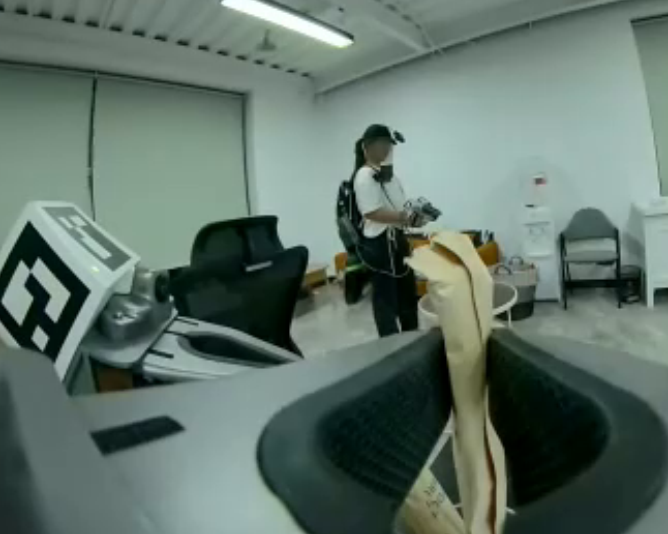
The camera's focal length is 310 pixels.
### does the spot at pixel <623, 319> sit closer to the lens than the spot at pixel <334, 342> does
yep

### Give the depth of the spot at pixel <493, 81> relative to the camera.
approximately 2.58 metres

### Checking: how far is the spot at pixel <547, 187> from the spot at pixel <211, 299>?
approximately 2.69 metres

